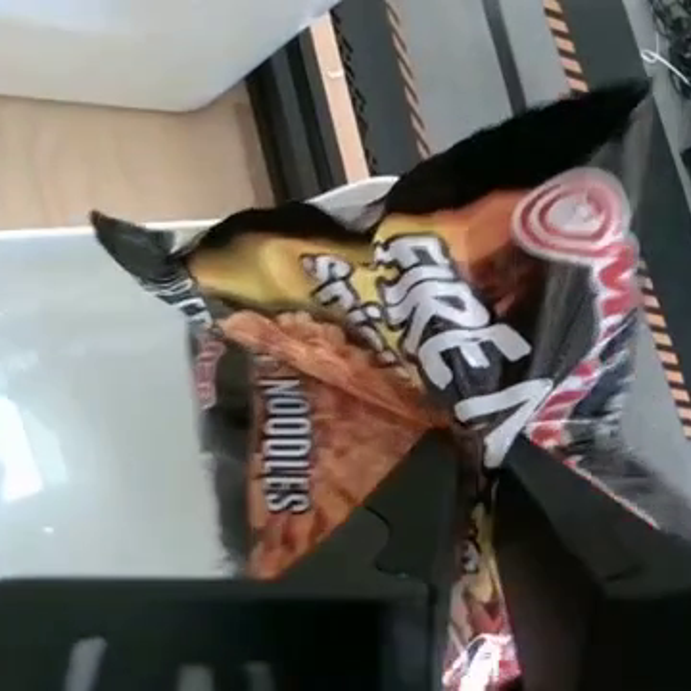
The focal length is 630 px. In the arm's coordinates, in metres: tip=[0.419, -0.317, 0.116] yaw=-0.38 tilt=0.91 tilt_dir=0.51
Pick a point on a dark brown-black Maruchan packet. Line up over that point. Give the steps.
Dark brown-black Maruchan packet: pixel (367, 329)
Going straight down, the gripper lands at: (479, 452)
Gap right in the picture ≈ -0.023 m
Gap up in the picture ≈ 0.018 m
Picture right, in the arm's axes = (cos(yaw), sin(yaw)) = (cos(-0.38), sin(-0.38)) = (0.929, -0.371)
Picture up, in the arm's axes = (-sin(yaw), cos(yaw)) = (0.371, 0.929)
Move = gap right × picture right + gap up × picture up = -0.023 × (0.929, -0.371) + 0.018 × (0.371, 0.929) = (-0.015, 0.025) m
New position = tip + move = (0.419, -0.317) + (-0.015, 0.025) = (0.404, -0.292) m
Length of the move = √((-0.015)² + 0.025²) = 0.029 m
Lined up before moving (within 0.02 m)? 0.029 ≥ 0.02, so no
